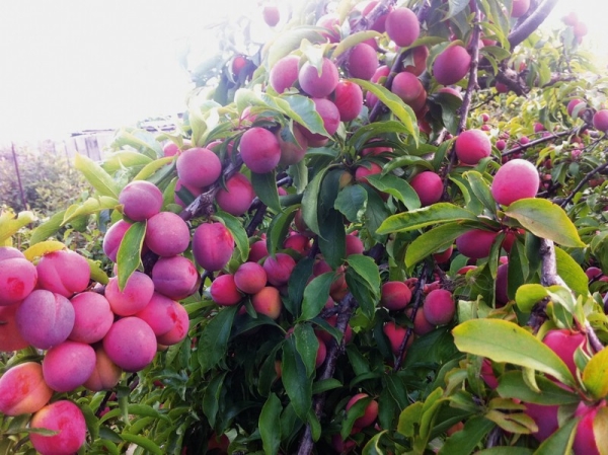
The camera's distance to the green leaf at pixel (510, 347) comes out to 13.9 in.
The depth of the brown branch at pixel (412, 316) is 26.1 in.
